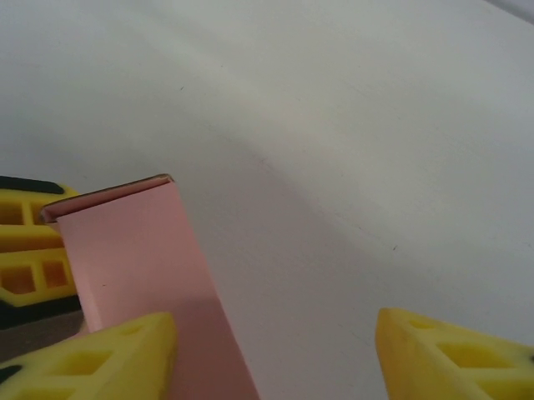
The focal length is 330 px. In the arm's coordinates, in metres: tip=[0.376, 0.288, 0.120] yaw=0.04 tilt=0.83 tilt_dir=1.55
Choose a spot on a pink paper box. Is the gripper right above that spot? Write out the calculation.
Pink paper box: pixel (138, 262)
Where the gripper would land: (260, 326)
Gap right in the image: about -0.041 m
Gap up in the image: about 0.018 m
Image right, in the arm's axes = (cos(yaw), sin(yaw)) = (cos(0.04), sin(0.04)) = (0.999, 0.040)
Image up, in the arm's axes = (-sin(yaw), cos(yaw)) = (-0.040, 0.999)
Move = gap right * image right + gap up * image up = -0.041 * (0.999, 0.040) + 0.018 * (-0.040, 0.999) = (-0.042, 0.016) m
Goal = tip + move = (0.376, 0.288) + (-0.042, 0.016) = (0.334, 0.304) m
Distance to move = sqrt((-0.042)^2 + 0.016^2) = 0.045 m
Lined up (within 0.02 m)? 0.045 >= 0.02, so no
